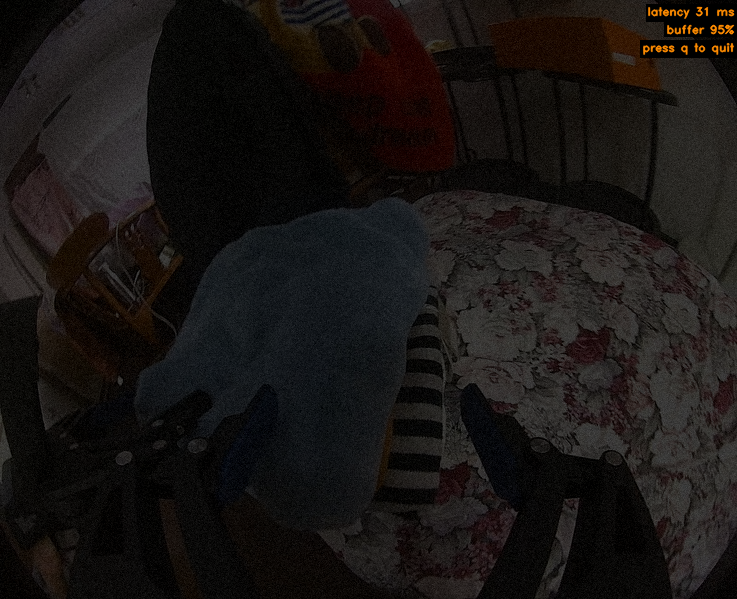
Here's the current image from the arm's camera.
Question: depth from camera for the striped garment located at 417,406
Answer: Around 21.4 cm

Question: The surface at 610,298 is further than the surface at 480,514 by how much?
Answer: Around 12.2 cm

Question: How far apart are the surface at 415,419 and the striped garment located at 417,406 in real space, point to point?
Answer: Around 1.1 cm

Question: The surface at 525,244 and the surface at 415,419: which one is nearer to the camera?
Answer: The surface at 415,419

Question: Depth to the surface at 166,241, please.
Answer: Around 84.6 cm

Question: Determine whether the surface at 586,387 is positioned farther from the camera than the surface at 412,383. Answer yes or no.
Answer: Yes

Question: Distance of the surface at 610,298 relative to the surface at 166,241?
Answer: Around 129.4 cm

